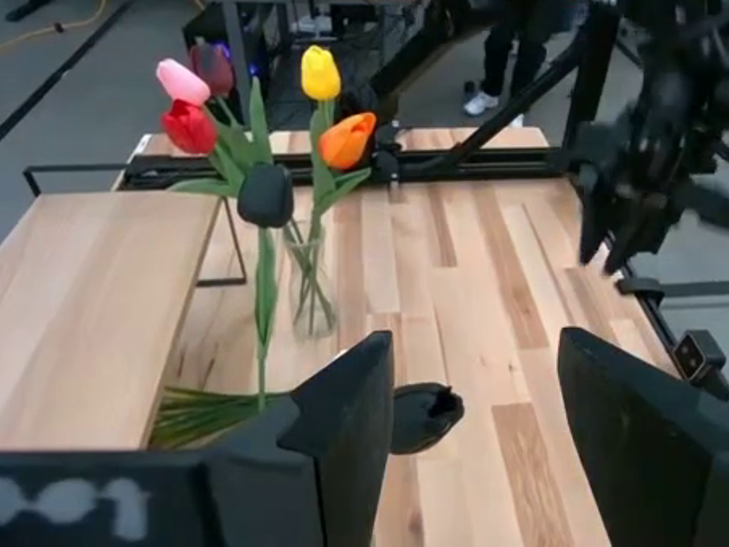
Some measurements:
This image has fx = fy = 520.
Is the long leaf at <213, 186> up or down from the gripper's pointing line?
down
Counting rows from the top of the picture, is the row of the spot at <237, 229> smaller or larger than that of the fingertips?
smaller
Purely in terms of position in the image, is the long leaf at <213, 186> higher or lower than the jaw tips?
higher
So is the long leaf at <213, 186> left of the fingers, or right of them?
left
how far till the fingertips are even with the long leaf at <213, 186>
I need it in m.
around 0.388 meters
